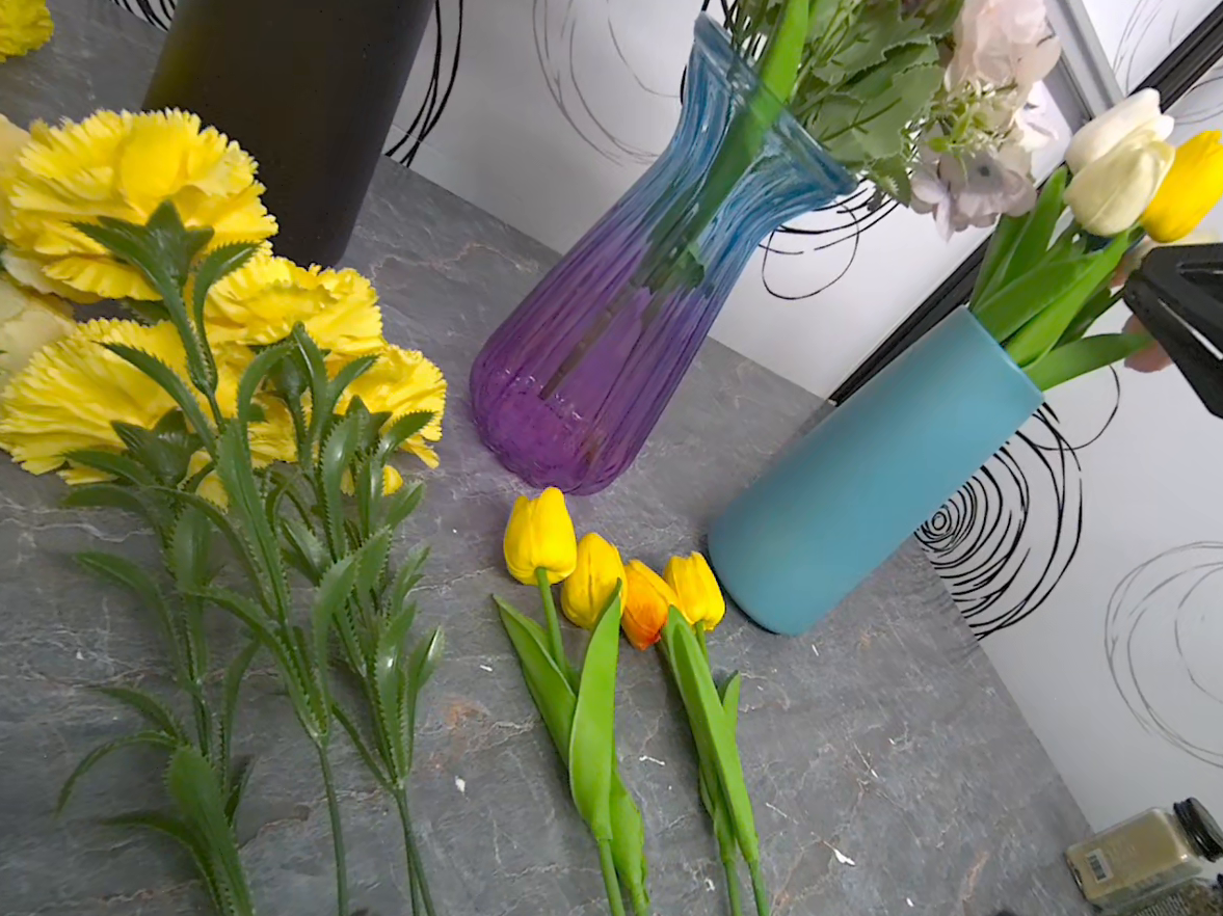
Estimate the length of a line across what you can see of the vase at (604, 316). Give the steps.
True size ≈ 21.5 cm
Edges: (494, 453), (778, 103)
Apparent size = √((778 − 494)² + (453 − 103)²) = 451 px
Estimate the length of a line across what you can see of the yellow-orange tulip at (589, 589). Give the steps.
True size ≈ 4.2 cm
Edges: (576, 624), (609, 542)
Apparent size = √((609 − 576)² + (624 − 542)²) = 88 px
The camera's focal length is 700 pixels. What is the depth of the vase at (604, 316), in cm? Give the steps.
Depth = focal length × true size ÷ apparent size = 700 × 21.5 ÷ 451 = 33.4 cm
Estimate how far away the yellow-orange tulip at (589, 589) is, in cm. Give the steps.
Depth = focal length × true size ÷ apparent size = 700 × 4.2 ÷ 88 = 33.4 cm
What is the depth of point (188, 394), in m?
0.20
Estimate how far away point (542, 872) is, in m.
0.27
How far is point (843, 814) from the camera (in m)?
0.42
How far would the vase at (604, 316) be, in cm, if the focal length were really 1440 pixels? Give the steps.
Depth = focal length × true size ÷ apparent size = 1440 × 21.5 ÷ 451 = 68.6 cm
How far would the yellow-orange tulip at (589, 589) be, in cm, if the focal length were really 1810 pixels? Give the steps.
Depth = focal length × true size ÷ apparent size = 1810 × 4.2 ÷ 88 = 86.4 cm
